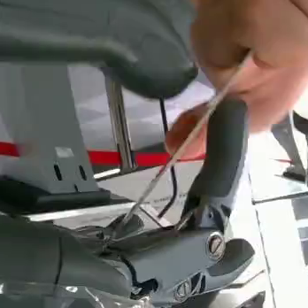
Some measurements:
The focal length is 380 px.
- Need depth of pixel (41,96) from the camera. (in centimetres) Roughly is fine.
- 117 centimetres
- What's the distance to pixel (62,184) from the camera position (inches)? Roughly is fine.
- 44 inches
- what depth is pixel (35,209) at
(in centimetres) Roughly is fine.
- 97 centimetres
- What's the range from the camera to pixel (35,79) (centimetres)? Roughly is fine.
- 117 centimetres
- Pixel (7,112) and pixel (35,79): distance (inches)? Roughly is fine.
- 5 inches
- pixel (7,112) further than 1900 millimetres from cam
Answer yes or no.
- no
